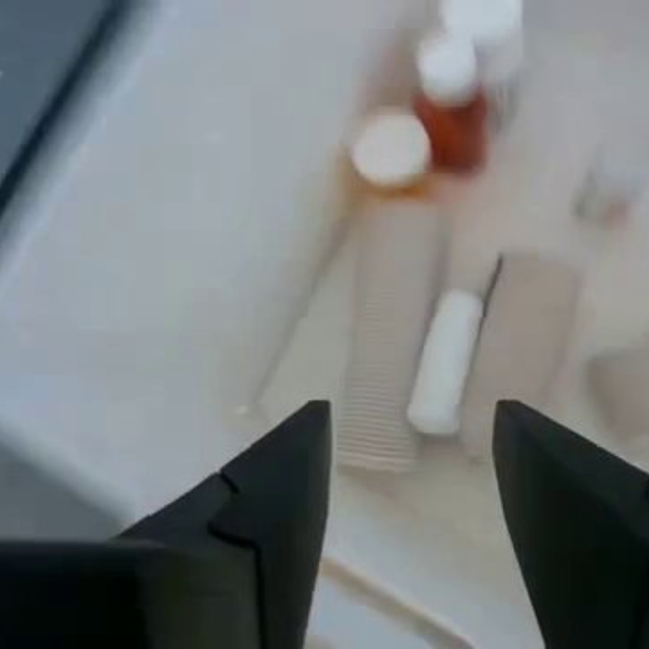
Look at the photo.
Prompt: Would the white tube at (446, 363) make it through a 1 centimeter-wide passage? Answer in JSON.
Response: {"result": false}

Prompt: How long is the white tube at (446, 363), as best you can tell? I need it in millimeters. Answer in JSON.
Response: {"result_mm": 87}

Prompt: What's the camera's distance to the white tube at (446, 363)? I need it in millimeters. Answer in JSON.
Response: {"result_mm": 329}

